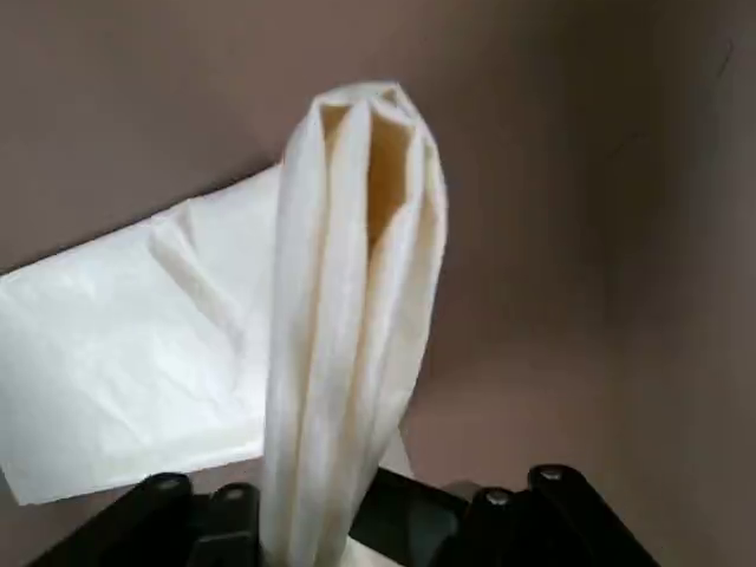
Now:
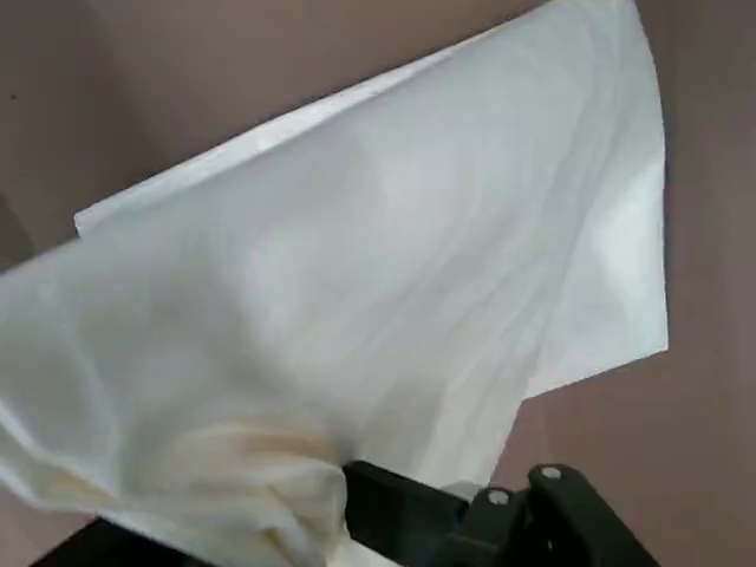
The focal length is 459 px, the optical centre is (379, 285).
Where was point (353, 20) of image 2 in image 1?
[69, 208]
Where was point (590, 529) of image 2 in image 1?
on the gripper
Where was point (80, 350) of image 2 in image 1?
out of view
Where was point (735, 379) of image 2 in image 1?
hidden
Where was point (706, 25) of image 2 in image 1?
hidden
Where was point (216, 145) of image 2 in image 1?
out of view
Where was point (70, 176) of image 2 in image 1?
out of view
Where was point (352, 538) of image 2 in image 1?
on the gripper
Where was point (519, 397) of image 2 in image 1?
hidden
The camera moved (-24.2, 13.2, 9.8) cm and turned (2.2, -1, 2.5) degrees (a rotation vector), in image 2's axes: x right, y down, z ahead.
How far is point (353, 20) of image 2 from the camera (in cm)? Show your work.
Same point in image 1: (69, 208)
Lens distortion: small
Corrected for the turn = (69, 208) rotated by (-2.2, 1, -2.5) degrees = (79, 240)
Disparity in x = 79 - 353 = -274 px
Pixels from centre = 79 - 379 = -300 px
Depth = (focal length × move right - pixels from centre × move ahead) / disparity = (459 × (-24.2) - (-300) × 9.8) / (-274) = (-11107.8 - (-2940)) / (-274) = -8167.8 / (-274) = 29.8 cm
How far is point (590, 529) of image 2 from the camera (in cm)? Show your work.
Same point in image 1: it moves with the camera, so can't triangulate
Depth ≈ 8.5 cm
